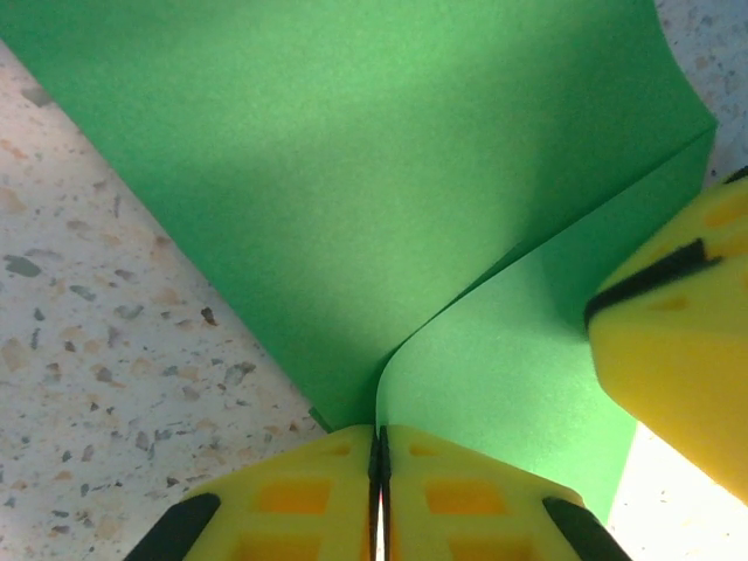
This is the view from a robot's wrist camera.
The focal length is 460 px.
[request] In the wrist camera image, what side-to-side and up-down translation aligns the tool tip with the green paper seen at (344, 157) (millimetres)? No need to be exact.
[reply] left by 7; up by 55
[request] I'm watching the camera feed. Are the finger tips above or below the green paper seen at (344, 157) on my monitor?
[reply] below
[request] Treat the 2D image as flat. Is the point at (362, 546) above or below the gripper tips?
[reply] below
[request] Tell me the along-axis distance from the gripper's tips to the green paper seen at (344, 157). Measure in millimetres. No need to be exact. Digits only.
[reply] 15
